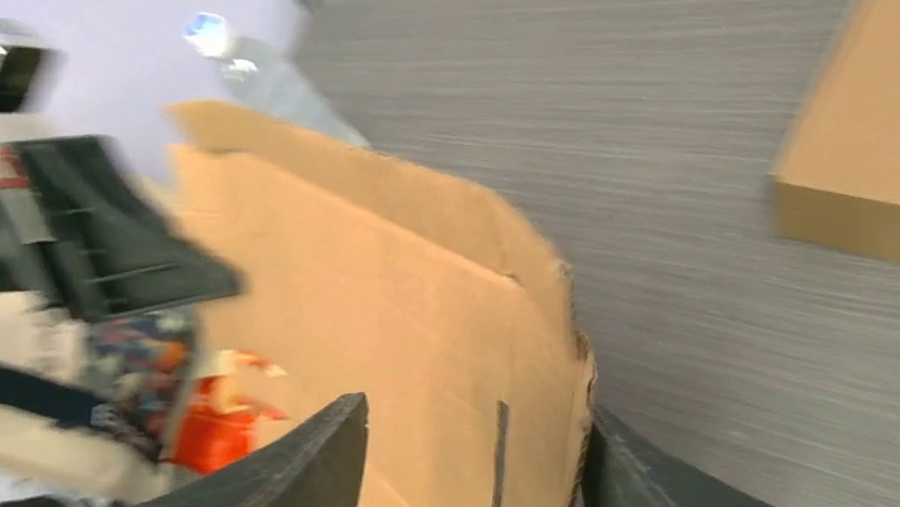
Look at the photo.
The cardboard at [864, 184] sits 33 centimetres from the gripper's fingertips.
